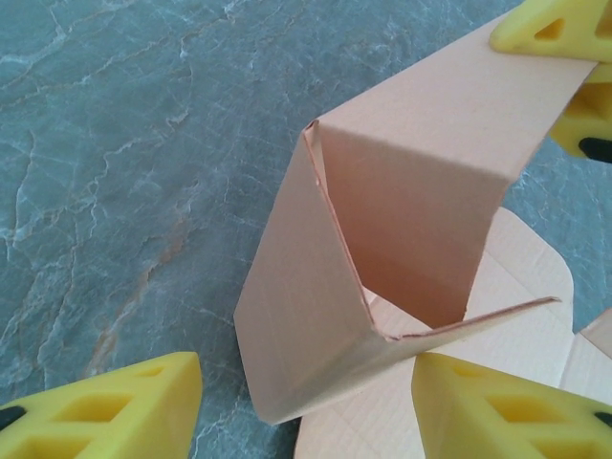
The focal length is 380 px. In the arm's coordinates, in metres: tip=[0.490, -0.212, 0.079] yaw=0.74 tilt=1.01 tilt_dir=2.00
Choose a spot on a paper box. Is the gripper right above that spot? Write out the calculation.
Paper box: pixel (402, 190)
Where the gripper would land: (306, 369)
Offset right in the picture ≈ 0.000 m
Offset up in the picture ≈ 0.026 m
Picture right, in the arm's axes = (cos(yaw), sin(yaw)) = (cos(0.74), sin(0.74)) = (0.738, 0.674)
Picture up, in the arm's axes = (-sin(yaw), cos(yaw)) = (-0.674, 0.738)
Move = offset right × picture right + offset up × picture up = 0.000 × (0.738, 0.674) + 0.026 × (-0.674, 0.738) = (-0.018, 0.019) m
New position = tip + move = (0.490, -0.212) + (-0.018, 0.019) = (0.472, -0.193) m
Length of the move = √((-0.018)² + 0.019²) = 0.026 m
Lined up (within 0.02 m)? 0.026 ≥ 0.02, so no
